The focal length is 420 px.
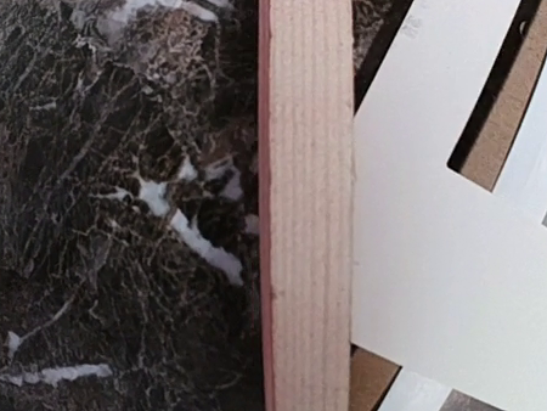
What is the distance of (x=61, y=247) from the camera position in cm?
11.7

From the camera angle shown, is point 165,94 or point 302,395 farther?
point 165,94

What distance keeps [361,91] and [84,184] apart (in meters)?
0.081

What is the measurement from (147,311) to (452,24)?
114mm

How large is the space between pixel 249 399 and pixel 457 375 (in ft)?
0.198

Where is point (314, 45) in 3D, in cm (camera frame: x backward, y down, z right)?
(-7.7, -3.1, 0.8)

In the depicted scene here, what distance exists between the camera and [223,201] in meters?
0.109

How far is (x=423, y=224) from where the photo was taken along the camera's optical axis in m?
0.098

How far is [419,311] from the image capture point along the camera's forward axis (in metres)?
0.100

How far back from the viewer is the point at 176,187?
110 millimetres

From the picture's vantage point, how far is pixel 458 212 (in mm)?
97

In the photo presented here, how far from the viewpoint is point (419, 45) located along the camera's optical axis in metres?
0.094

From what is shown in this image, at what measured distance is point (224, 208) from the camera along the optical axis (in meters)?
0.109

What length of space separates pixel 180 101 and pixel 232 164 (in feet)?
0.074

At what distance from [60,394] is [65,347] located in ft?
0.067

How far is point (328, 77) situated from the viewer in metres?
0.077

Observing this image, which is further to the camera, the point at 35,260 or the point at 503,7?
the point at 35,260

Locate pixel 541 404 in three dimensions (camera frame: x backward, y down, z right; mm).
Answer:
(-98, 59, 81)

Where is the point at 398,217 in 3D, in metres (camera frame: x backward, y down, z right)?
(-0.099, 0.003, 0.030)

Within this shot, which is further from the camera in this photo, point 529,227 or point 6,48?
point 6,48

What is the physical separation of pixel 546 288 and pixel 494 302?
0.054 feet
